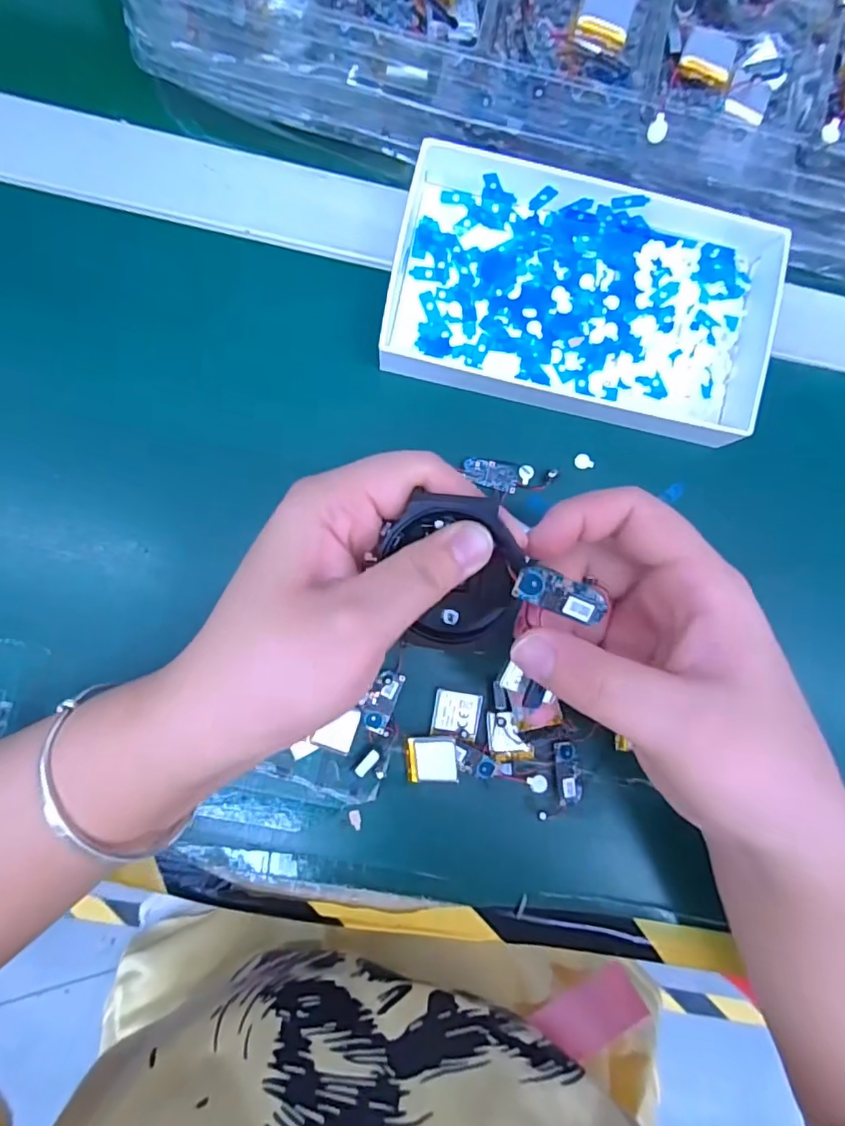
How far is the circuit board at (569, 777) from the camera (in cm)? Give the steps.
Edges: (561, 741), (572, 805)
Physical size ≈ 3.0 cm
Size in the image = sqrt((572 - 561)^2 + (805 - 741)^2) = 65 px
Focal length ≈ 560 px
Depth = focal length * physical size / size in the image = 560 * 3.0 / 65 = 25.8 cm
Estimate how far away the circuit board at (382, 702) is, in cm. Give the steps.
Edges: (391, 669), (369, 732)
Physical size ≈ 3.1 cm
Size in the image = sqrt((391 - 369)^2 + (732 - 669)^2) = 67 px
Depth = focal length * physical size / size in the image = 560 * 3.1 / 67 = 25.9 cm
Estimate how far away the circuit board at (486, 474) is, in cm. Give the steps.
Edges: (460, 469), (521, 481)
Physical size ≈ 3.0 cm
Size in the image = sqrt((521 - 460)^2 + (481 - 469)^2) = 62 px
Depth = focal length * physical size / size in the image = 560 * 3.0 / 62 = 27.1 cm
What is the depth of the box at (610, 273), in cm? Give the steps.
Edges: (396, 250), (774, 338)
Physical size ≈ 18.5 cm
Size in the image = sqrt((774 - 396)^2 + (338 - 250)^2) = 388 px
Depth = focal length * physical size / size in the image = 560 * 18.5 / 388 = 26.7 cm
